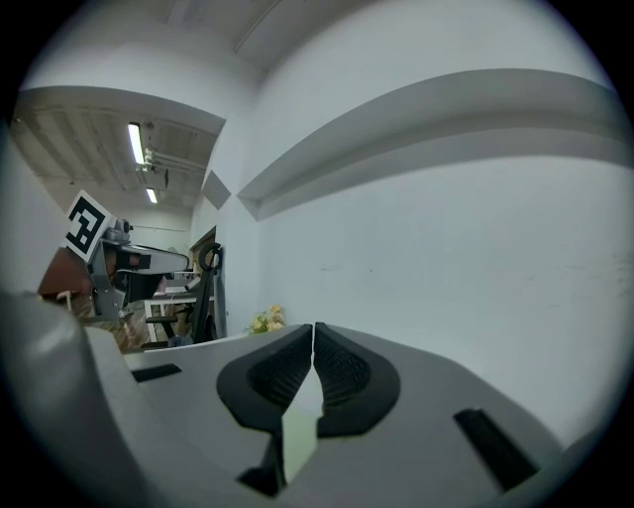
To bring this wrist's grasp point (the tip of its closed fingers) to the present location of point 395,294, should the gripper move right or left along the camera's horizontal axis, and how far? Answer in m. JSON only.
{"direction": "right", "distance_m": 0.222}

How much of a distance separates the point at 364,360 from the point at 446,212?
1.357 ft

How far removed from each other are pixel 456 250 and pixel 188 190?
5.422 meters

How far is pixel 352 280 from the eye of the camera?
0.478 m

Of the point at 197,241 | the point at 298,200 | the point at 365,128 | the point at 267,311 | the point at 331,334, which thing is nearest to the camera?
the point at 331,334

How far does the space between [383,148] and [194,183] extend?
15.021 ft

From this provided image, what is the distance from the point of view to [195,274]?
9.059ft

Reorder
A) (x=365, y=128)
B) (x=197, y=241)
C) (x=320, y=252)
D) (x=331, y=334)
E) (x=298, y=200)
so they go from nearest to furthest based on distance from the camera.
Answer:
(x=331, y=334), (x=365, y=128), (x=320, y=252), (x=298, y=200), (x=197, y=241)

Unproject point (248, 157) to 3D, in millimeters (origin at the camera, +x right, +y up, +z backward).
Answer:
(-424, 569, -764)

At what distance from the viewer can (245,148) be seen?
0.834 meters

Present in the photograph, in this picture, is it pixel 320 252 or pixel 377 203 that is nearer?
pixel 377 203

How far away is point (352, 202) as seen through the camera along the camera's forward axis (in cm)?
48.8

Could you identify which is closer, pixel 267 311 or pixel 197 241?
pixel 267 311

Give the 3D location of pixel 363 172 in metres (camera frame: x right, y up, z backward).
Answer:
(0.150, 0.270, -0.461)

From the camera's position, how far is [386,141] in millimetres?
402

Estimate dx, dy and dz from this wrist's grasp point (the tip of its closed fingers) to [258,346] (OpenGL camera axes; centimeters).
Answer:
(-2.7, 0.0, 3.4)

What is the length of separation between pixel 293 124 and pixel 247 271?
817mm

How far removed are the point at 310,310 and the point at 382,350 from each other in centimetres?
55.9

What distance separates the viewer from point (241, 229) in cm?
86.7

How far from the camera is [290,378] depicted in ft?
0.254

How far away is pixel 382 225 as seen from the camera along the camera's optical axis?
1.369ft

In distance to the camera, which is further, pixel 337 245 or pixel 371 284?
pixel 337 245

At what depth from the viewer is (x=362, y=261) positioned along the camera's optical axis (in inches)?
18.04

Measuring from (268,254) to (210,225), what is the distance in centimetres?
129.8

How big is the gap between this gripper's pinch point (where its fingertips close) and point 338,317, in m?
0.442

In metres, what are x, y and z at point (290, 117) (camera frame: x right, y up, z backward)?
(-0.117, 0.561, -0.497)

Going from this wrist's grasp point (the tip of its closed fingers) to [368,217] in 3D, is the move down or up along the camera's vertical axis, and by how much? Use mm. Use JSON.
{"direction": "up", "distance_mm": 160}
